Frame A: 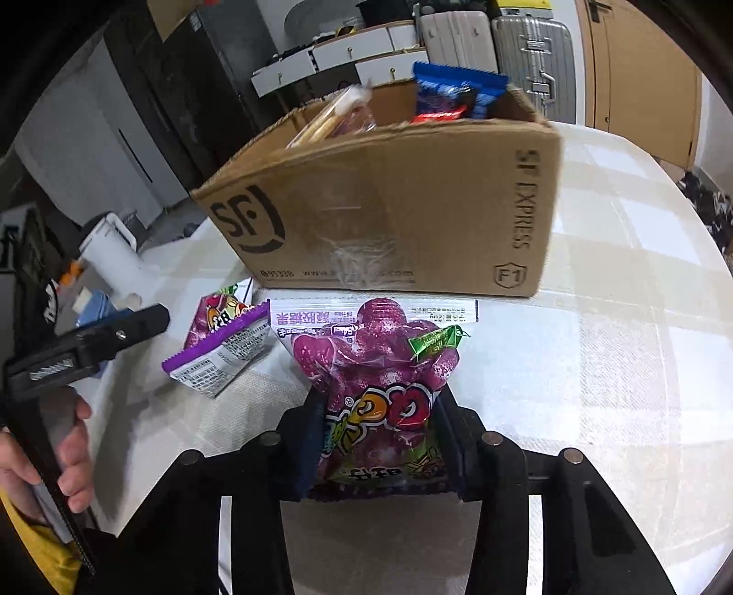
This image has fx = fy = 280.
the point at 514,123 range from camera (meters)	0.067
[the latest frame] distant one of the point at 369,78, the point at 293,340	point at 369,78
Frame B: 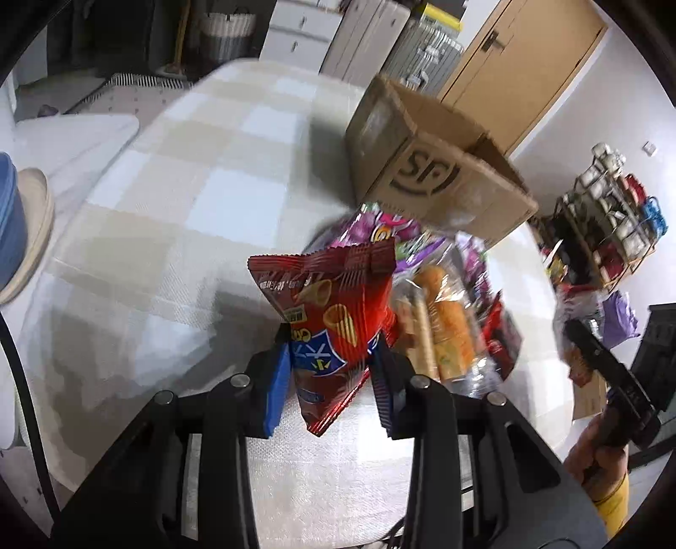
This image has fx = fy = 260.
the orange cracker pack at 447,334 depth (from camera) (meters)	0.149
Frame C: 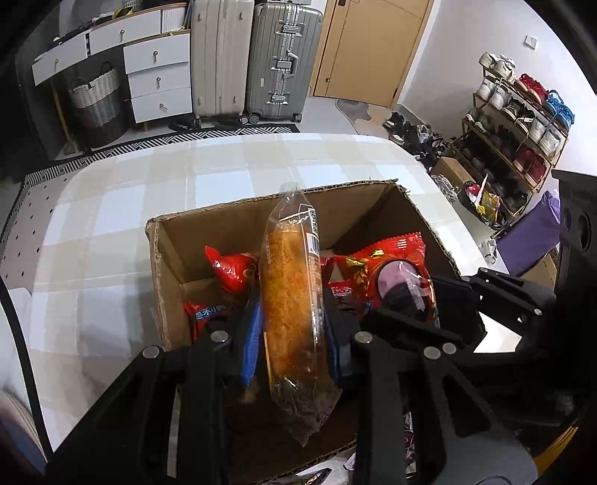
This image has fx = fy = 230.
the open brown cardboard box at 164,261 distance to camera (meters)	0.130
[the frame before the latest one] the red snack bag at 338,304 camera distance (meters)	0.098
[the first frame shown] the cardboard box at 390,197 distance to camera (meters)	0.102
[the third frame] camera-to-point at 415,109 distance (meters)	1.662
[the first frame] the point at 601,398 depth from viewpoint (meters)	0.096
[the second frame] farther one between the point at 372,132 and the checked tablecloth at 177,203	point at 372,132
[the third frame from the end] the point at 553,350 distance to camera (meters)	0.117
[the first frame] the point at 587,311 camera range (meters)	0.122
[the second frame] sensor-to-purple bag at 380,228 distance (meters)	0.178
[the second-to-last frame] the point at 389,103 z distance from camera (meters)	0.188
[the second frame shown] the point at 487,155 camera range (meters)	0.291
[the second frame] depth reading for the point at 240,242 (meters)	0.176
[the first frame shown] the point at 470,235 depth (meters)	0.108
